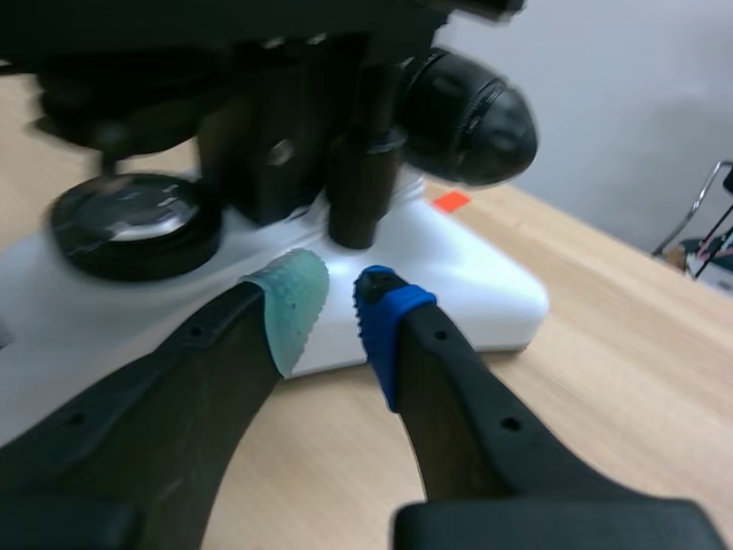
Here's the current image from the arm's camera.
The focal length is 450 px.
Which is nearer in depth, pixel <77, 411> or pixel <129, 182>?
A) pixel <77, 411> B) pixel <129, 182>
A)
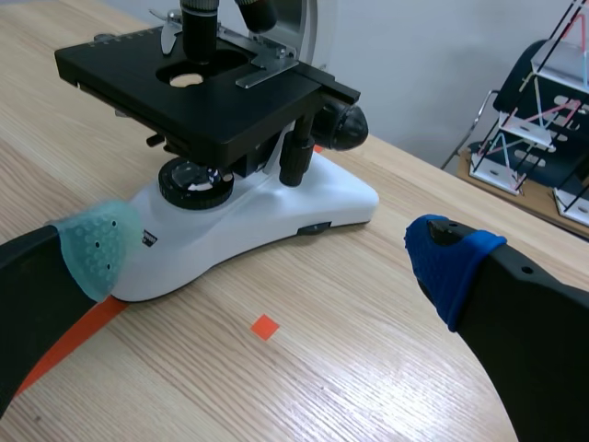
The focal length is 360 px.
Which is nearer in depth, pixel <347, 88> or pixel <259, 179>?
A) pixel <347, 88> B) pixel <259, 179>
A)
